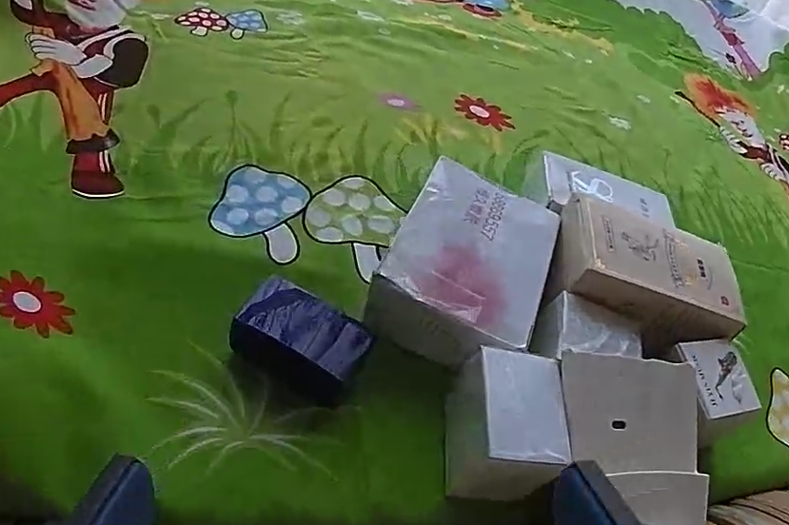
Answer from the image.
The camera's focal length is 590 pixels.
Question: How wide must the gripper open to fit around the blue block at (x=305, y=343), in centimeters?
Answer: 3.4 cm

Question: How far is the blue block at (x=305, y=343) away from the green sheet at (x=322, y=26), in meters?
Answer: 0.277 m

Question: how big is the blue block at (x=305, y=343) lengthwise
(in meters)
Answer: 0.048 m

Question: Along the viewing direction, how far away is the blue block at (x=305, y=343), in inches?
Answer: 8.4 in

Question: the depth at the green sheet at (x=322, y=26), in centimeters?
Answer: 38.8 cm

